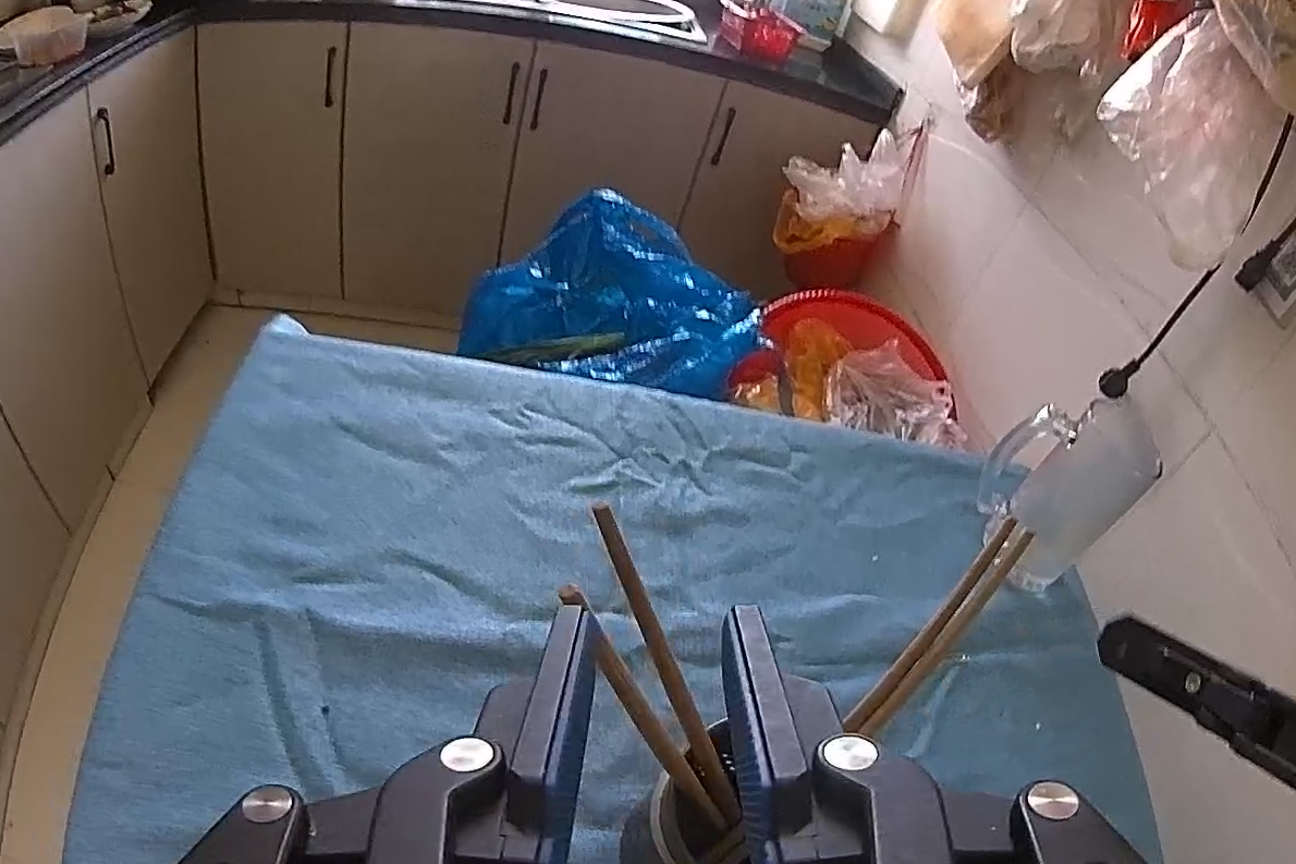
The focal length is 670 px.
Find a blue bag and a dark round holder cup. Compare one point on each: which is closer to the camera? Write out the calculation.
Blue bag: at (599, 302), depth: about 80.0 cm
Dark round holder cup: at (680, 859), depth: about 21.5 cm
Compare the depths: 21.5 < 80.0
Closer to the camera: dark round holder cup
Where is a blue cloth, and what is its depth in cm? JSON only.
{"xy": [404, 509], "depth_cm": 38.3}
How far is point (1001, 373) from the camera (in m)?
0.83
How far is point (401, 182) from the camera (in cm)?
123.5
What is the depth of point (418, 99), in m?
1.11
